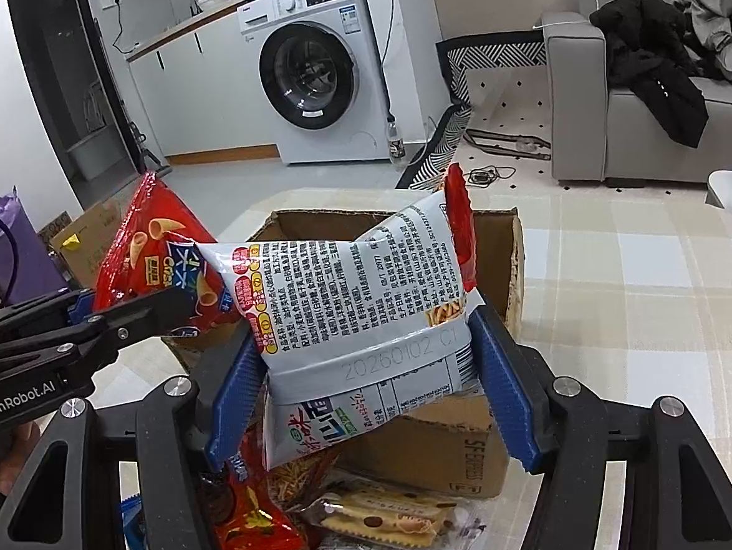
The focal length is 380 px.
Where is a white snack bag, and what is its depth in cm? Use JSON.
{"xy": [361, 332], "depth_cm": 10.1}
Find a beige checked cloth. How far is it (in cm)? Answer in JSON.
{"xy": [646, 298], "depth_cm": 28.4}
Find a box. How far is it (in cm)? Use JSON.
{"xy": [95, 228], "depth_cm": 131.3}
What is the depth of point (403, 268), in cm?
10.5
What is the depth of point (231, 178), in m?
2.24
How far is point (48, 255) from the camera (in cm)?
116.3
